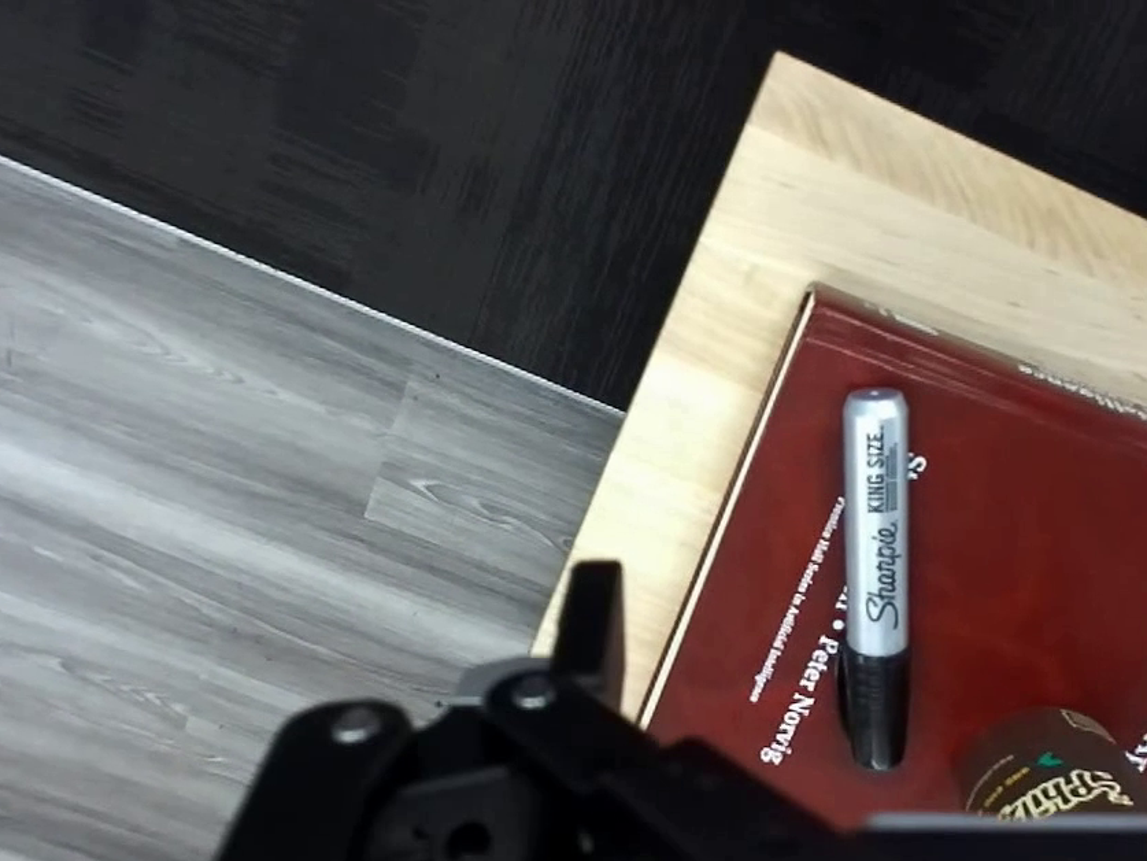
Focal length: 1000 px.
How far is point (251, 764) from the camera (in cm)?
150.7
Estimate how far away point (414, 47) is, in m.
1.153
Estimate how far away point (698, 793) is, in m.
0.091
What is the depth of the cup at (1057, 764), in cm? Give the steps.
Real span ~ 5.7 cm
Opposite edges: (965, 763), (1134, 765)
Span in pixels = sqrt((1134 - 965)**2 + (765 - 763)**2) = 169 px
Depth = focal length * real span / span in pixels = 1000 * 5.7 / 169 = 33.7 cm
